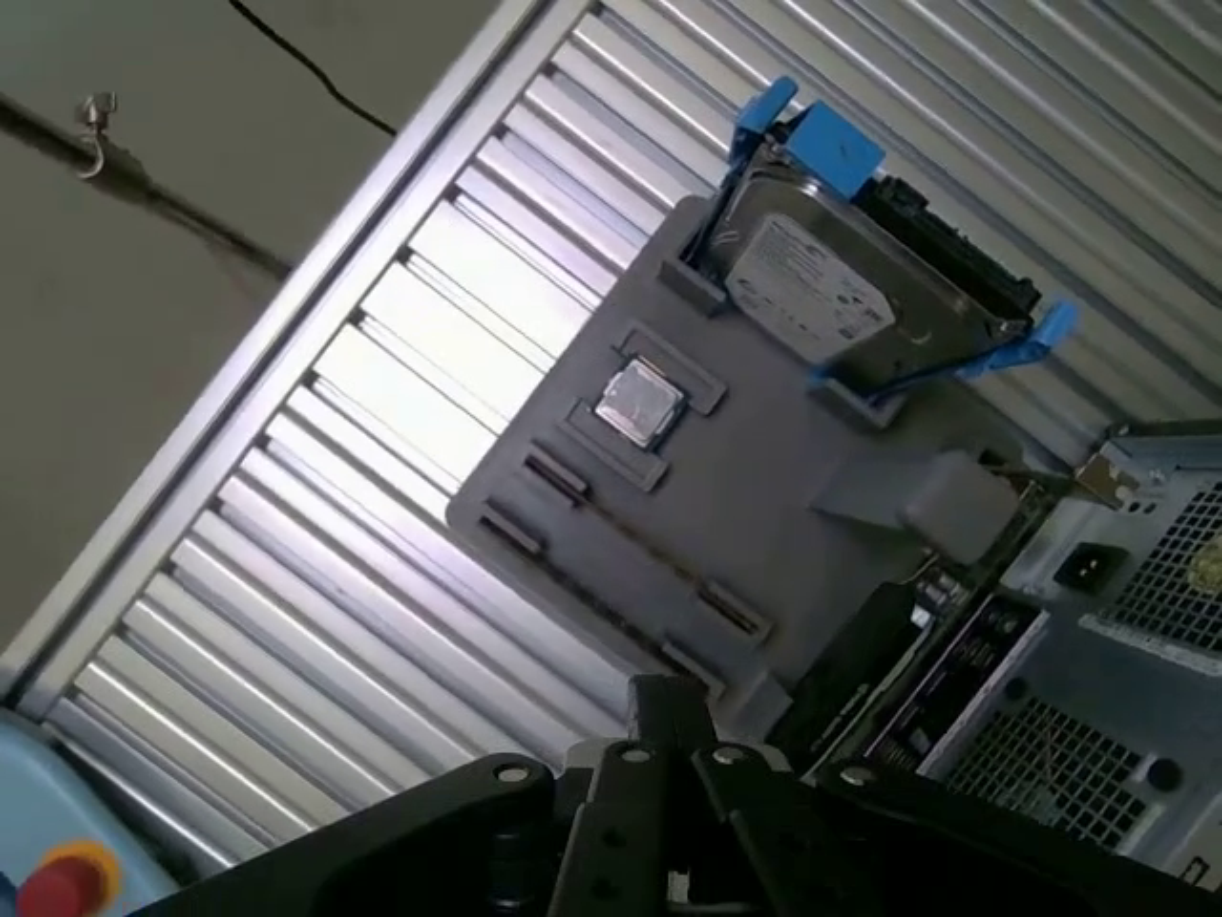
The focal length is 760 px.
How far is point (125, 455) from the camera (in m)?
1.05
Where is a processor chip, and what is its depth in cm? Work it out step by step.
Location: (638, 402)
Opposite edges: (610, 380), (669, 425)
Apparent size = sqrt((669 - 610)^2 + (425 - 380)^2) = 74 px
Real size ≈ 3.6 cm
Distance from the camera = focal length * real size / apparent size = 760 * 3.6 / 74 = 37.0 cm
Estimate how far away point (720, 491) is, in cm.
37.4
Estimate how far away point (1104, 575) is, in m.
0.33
